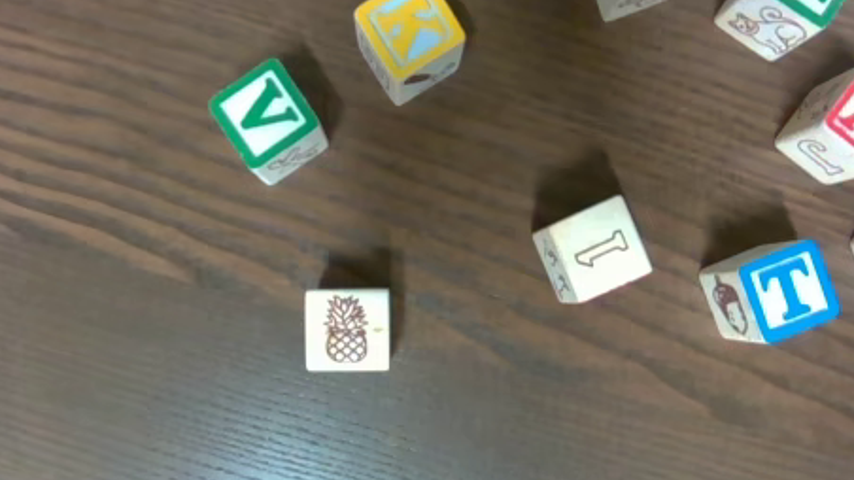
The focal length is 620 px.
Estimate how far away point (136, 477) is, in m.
0.255
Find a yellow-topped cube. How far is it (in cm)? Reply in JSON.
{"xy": [409, 27], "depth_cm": 21.5}
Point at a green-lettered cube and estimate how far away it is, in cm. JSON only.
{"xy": [261, 110], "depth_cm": 21.7}
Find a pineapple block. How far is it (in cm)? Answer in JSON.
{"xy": [344, 310], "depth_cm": 22.0}
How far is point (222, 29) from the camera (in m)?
0.245
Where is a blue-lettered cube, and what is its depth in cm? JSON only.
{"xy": [769, 288], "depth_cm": 21.9}
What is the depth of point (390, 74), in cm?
22.0
